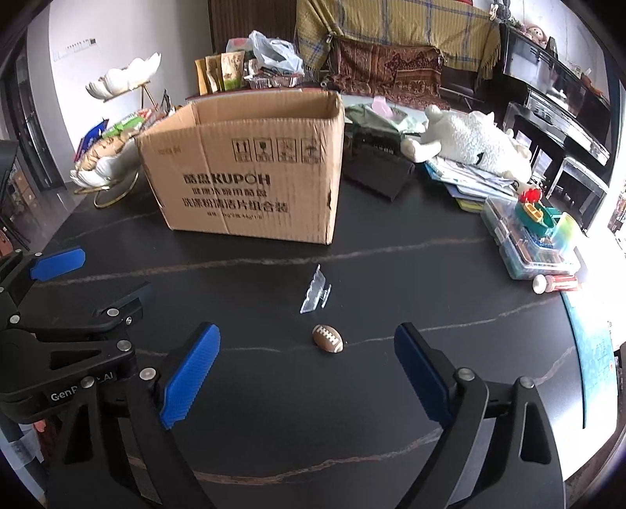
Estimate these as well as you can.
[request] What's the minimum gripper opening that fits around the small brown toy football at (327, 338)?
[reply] 2.6 centimetres
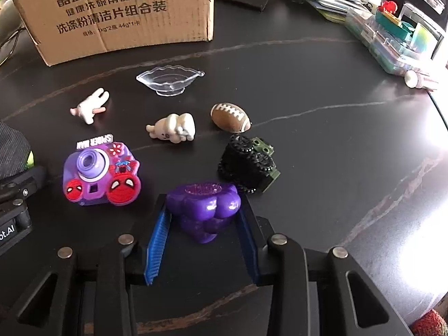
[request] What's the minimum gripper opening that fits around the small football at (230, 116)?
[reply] 2.1 centimetres
